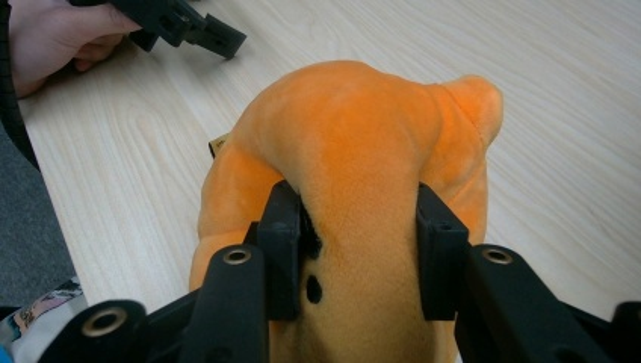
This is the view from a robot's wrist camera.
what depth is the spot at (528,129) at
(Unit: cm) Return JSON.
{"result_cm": 26.2}
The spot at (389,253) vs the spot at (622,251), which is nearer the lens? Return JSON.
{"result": "spot at (389,253)"}
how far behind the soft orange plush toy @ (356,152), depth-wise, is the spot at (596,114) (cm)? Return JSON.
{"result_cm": 19.7}
